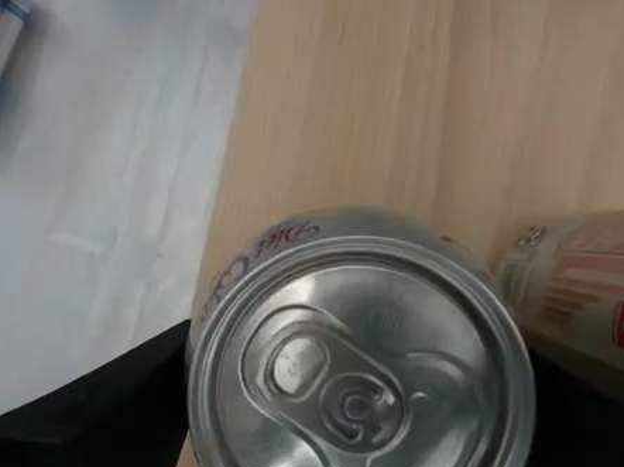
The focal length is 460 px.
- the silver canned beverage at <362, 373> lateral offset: right 0.2 cm
